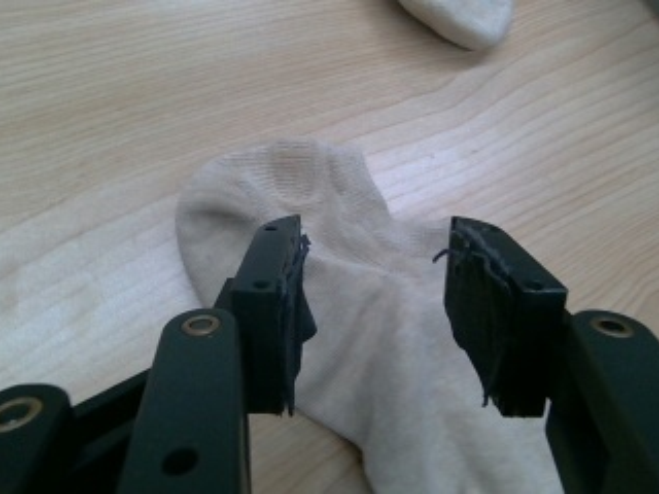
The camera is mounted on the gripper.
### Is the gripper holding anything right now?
No, its jaws are open over the pale fabric and nothing appears to be gripped between them.

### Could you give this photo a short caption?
Robot gripper above a pale sock on a wooden surface

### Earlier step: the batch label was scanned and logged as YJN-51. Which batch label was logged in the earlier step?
YJN-51

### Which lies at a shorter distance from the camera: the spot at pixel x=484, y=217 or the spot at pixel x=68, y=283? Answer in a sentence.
The closer one is the spot at pixel x=68, y=283.

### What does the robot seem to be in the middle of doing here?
Picking up or handling a sock

